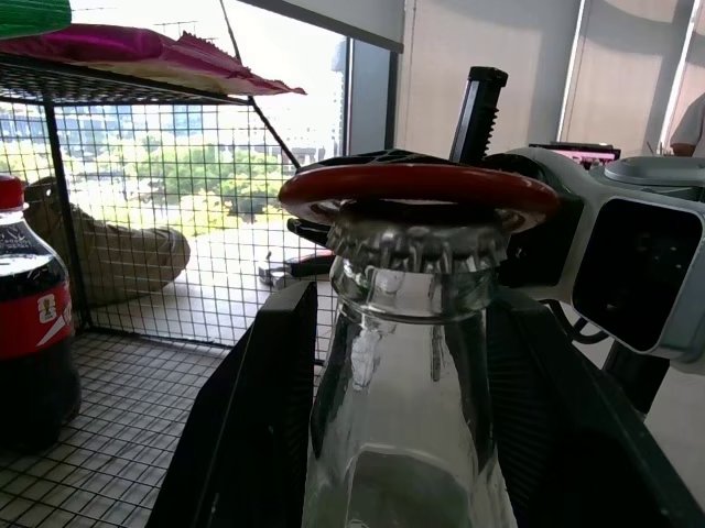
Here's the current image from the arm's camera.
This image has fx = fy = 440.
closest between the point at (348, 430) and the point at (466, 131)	the point at (348, 430)
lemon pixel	not in this picture
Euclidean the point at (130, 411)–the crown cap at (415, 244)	28.4 cm
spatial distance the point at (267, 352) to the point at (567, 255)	11.8 cm
